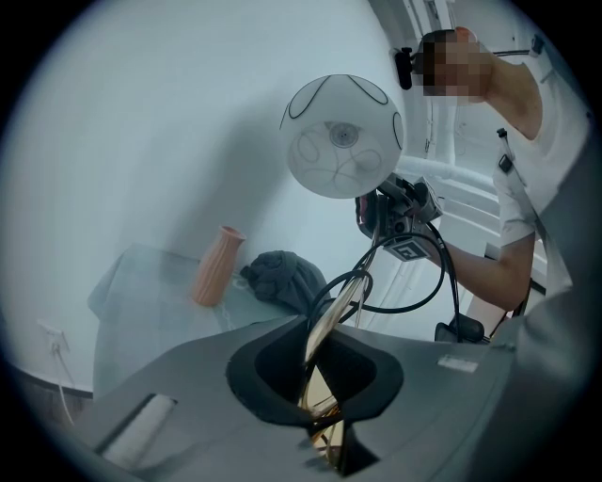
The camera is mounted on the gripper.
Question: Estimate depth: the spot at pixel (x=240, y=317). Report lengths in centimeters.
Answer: 20.8 centimeters

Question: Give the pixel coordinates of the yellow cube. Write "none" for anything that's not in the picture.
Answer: none

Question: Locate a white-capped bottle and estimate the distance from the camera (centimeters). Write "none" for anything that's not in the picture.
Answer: none

